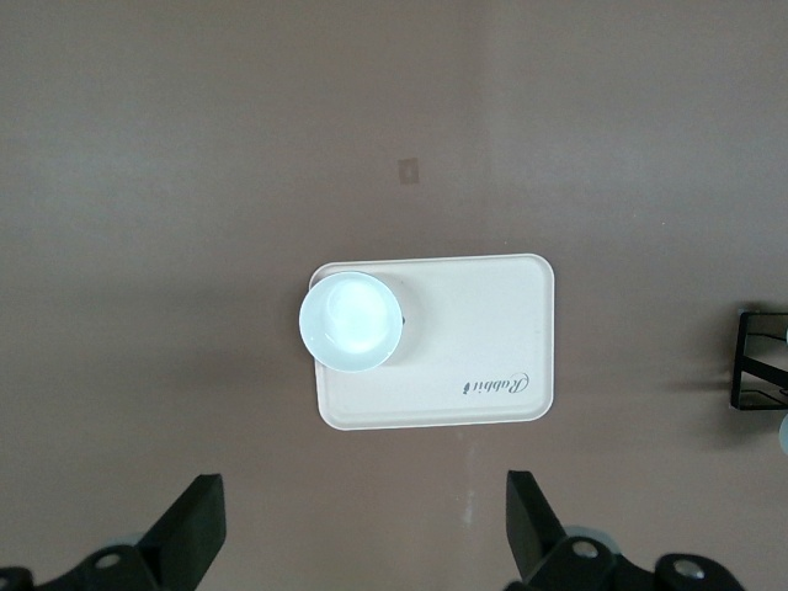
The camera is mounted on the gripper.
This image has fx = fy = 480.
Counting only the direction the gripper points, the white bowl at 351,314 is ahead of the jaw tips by 427 mm.
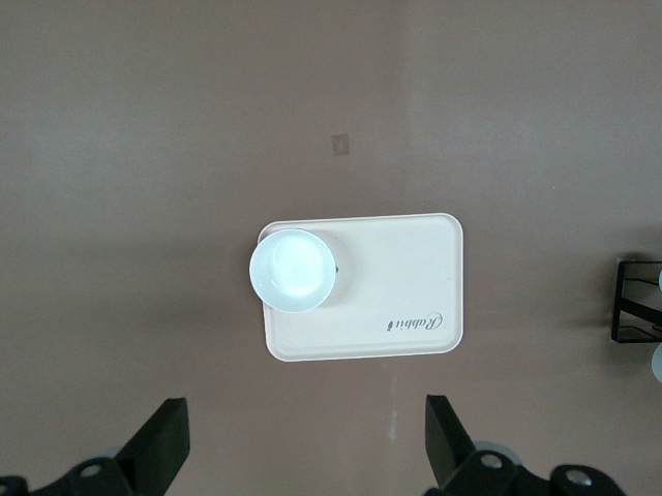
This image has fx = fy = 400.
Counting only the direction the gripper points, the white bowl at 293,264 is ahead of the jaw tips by 430 mm.
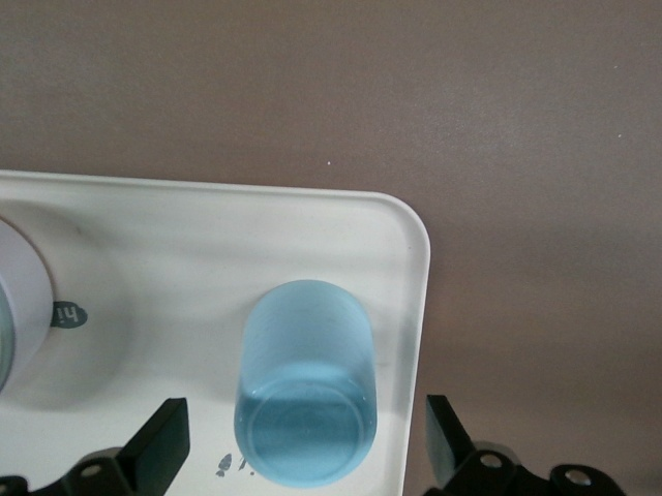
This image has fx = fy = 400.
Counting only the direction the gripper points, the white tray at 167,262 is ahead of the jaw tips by 59 mm.
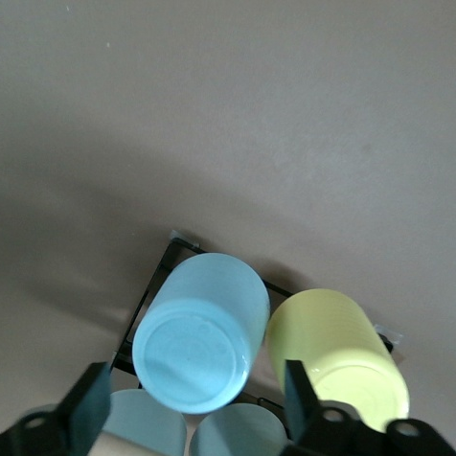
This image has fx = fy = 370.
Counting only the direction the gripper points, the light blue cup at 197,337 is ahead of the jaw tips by 16 mm.
